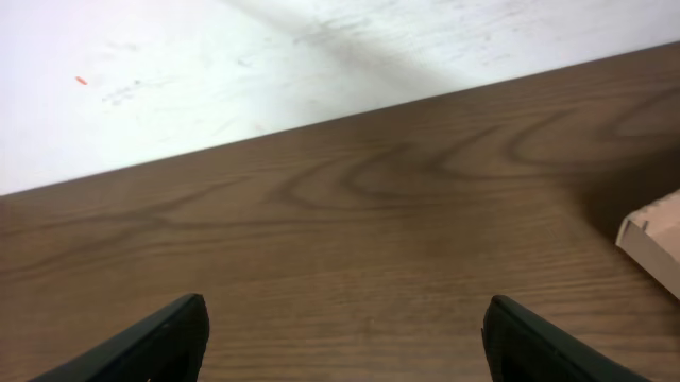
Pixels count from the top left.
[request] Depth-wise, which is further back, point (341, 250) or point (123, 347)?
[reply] point (341, 250)
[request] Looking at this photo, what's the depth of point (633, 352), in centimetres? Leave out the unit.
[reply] 31.1
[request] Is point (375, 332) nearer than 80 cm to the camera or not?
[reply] Yes.
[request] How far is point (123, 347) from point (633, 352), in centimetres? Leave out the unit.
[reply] 41.0
